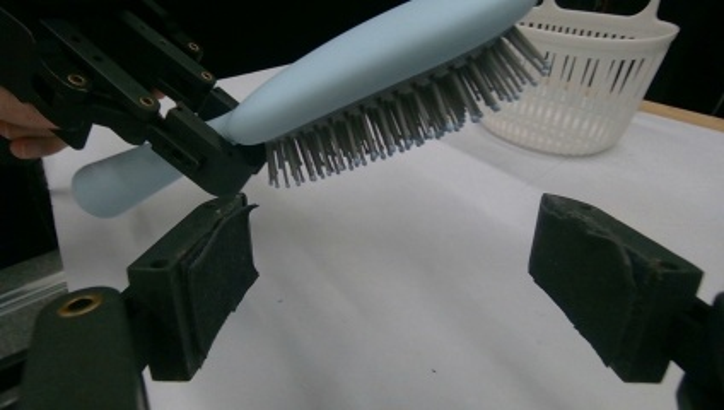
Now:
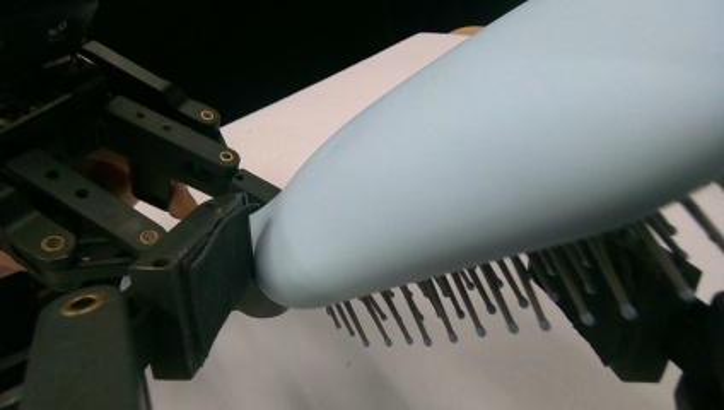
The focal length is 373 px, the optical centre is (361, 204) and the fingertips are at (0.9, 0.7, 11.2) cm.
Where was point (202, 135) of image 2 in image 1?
[190, 58]
